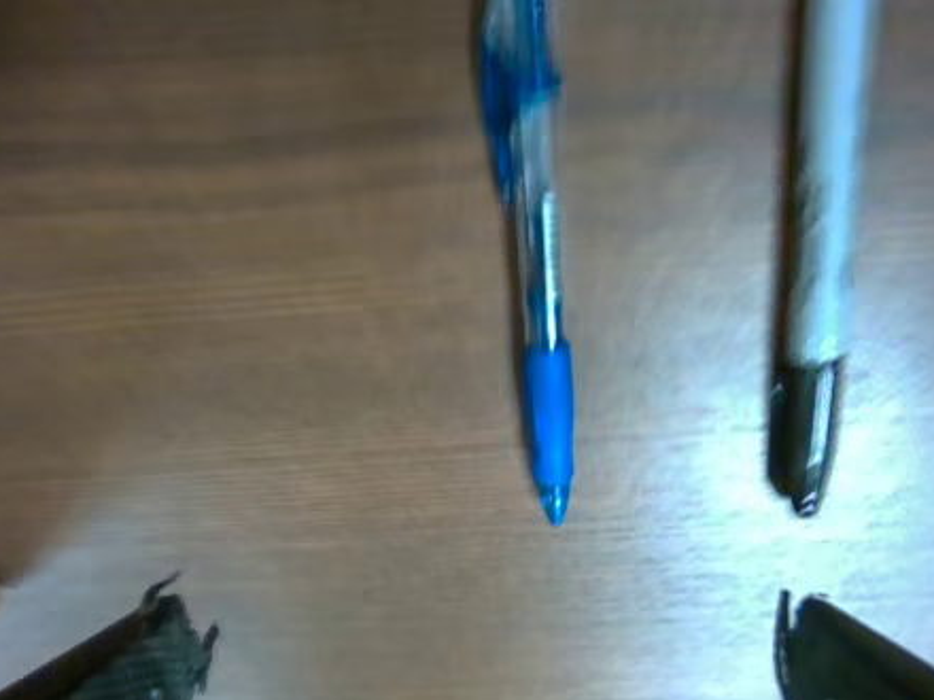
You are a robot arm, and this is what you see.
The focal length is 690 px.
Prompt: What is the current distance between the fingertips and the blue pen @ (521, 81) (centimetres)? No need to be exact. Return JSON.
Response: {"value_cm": 11}

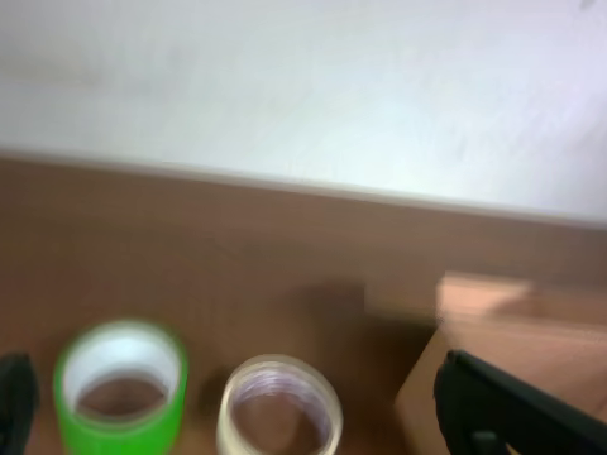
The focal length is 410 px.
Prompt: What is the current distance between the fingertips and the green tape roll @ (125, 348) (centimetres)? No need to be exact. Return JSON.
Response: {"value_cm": 25}

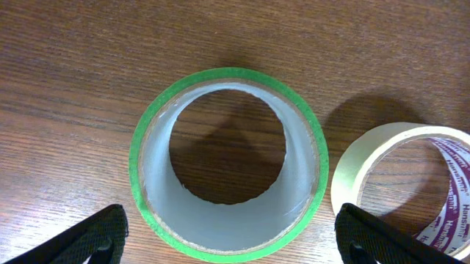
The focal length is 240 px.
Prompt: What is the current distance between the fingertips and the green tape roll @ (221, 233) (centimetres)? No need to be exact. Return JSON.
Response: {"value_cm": 4}

